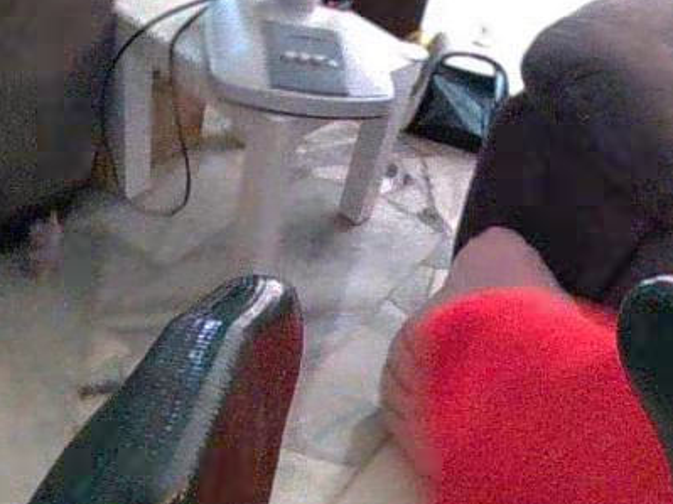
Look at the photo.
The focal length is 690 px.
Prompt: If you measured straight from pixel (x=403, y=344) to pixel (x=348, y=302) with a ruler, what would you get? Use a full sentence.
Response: Pixel (x=403, y=344) and pixel (x=348, y=302) are 21.9 cm apart.

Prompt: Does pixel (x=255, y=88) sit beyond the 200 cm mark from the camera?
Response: No

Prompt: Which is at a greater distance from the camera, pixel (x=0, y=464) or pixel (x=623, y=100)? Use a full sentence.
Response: In this photo, of pixel (x=0, y=464) and pixel (x=623, y=100), the more distant one is pixel (x=0, y=464).

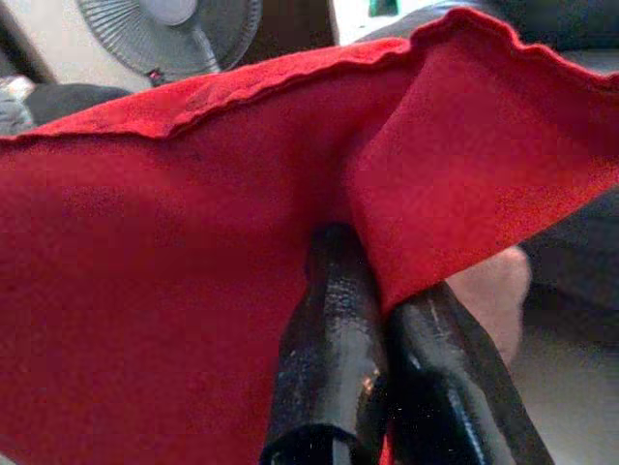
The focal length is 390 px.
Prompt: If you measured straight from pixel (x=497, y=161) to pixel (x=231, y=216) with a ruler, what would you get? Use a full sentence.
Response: Pixel (x=497, y=161) and pixel (x=231, y=216) are 5.8 cm apart.

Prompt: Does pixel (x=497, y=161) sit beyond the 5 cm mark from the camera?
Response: Yes

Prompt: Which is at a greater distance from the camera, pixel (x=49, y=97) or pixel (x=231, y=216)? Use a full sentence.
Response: In this photo, of pixel (x=49, y=97) and pixel (x=231, y=216), the more distant one is pixel (x=49, y=97).

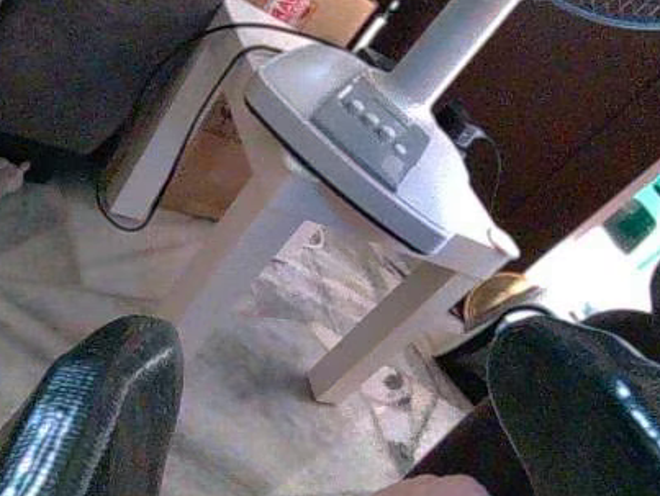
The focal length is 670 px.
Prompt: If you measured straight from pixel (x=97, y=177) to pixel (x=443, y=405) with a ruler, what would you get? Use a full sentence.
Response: Pixel (x=97, y=177) and pixel (x=443, y=405) are 64.7 cm apart.

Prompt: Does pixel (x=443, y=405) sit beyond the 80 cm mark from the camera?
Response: Yes

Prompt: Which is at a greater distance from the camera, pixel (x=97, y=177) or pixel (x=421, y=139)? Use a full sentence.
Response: In this photo, of pixel (x=97, y=177) and pixel (x=421, y=139), the more distant one is pixel (x=97, y=177).

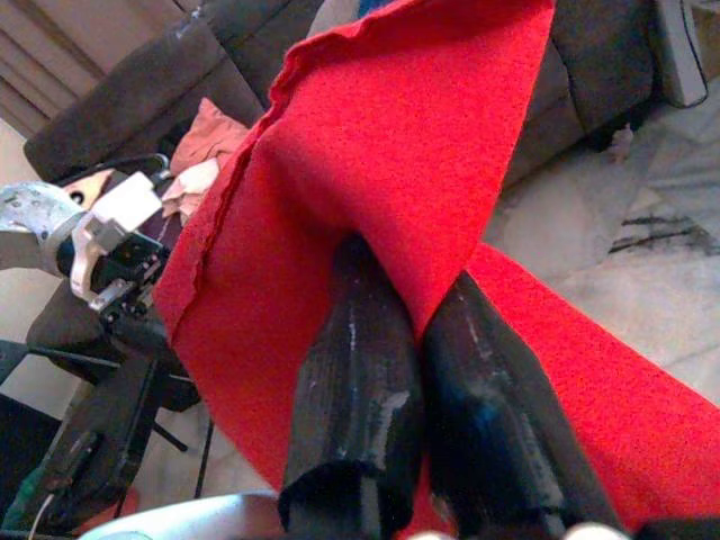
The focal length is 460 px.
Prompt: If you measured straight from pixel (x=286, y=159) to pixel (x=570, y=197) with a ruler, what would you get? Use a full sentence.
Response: Pixel (x=286, y=159) and pixel (x=570, y=197) are 111.4 cm apart.

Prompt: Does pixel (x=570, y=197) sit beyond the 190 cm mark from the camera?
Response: No

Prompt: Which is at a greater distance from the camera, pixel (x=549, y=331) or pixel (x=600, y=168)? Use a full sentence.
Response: In this photo, of pixel (x=549, y=331) and pixel (x=600, y=168), the more distant one is pixel (x=600, y=168).

